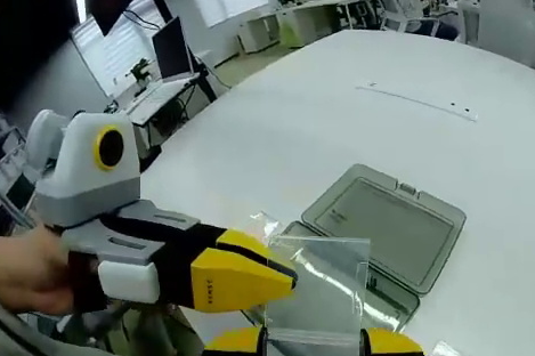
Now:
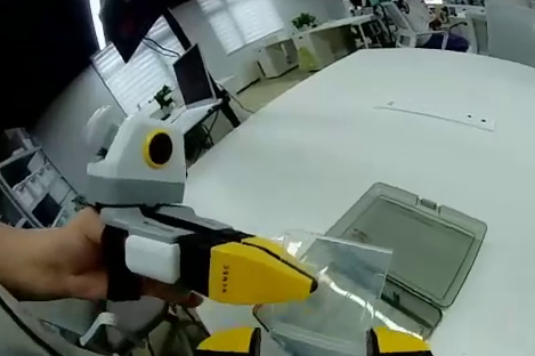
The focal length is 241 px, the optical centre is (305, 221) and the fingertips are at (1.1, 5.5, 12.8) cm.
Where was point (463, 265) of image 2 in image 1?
[441, 252]
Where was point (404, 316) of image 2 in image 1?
[381, 301]
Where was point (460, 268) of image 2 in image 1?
[438, 255]
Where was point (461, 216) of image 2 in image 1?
[440, 203]
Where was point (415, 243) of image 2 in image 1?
[394, 228]
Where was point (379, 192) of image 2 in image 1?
[358, 173]
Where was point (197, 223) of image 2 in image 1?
[162, 222]
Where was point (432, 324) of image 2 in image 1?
[410, 310]
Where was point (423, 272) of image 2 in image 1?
[401, 257]
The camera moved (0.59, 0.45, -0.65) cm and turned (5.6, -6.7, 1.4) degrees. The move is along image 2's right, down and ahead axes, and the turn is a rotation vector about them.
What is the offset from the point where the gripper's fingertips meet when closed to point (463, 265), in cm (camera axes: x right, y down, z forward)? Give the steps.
Same point in image 1: (441, 252)
Lens distortion: too large to triangulate
Depth by eye ≈ 20.9 cm
Right of the camera ≈ 16.6 cm
Down from the camera ≈ 4.6 cm
Offset = (right, down, depth) - fingertips = (16.6, 4.6, 20.9) - (1.1, 5.5, 12.8) = (15.5, -0.9, 8.1) cm
Would the fingertips close on that exact spot? no
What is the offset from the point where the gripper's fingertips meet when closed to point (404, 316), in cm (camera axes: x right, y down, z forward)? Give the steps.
Same point in image 1: (381, 301)
Lens distortion: too large to triangulate
Depth by eye ≈ 22.7 cm
Right of the camera ≈ 10.6 cm
Down from the camera ≈ 10.2 cm
Offset = (right, down, depth) - fingertips = (10.6, 10.2, 22.7) - (1.1, 5.5, 12.8) = (9.5, 4.7, 9.9) cm
Would the fingertips close on that exact spot? no
